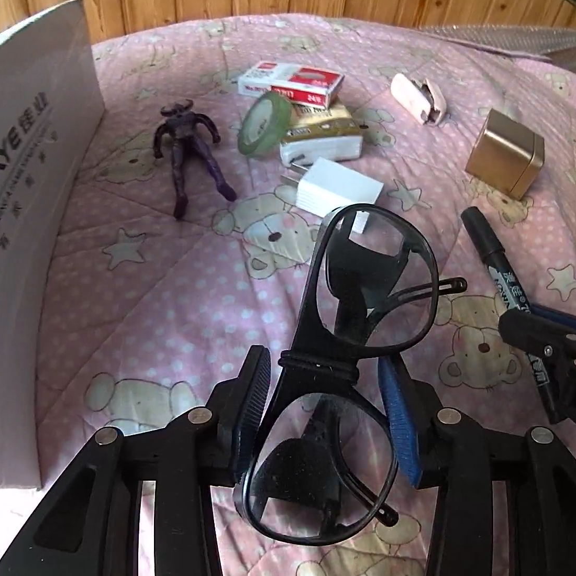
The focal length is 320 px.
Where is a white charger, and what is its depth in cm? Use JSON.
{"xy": [327, 187], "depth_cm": 17.0}
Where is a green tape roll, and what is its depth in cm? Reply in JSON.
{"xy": [266, 123], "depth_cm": 18.9}
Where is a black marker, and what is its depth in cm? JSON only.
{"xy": [493, 255], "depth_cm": 16.3}
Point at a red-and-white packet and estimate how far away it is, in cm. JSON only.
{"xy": [306, 85], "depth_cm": 19.0}
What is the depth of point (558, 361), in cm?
10.1
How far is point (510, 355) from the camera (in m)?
0.152
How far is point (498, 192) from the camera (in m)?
0.222
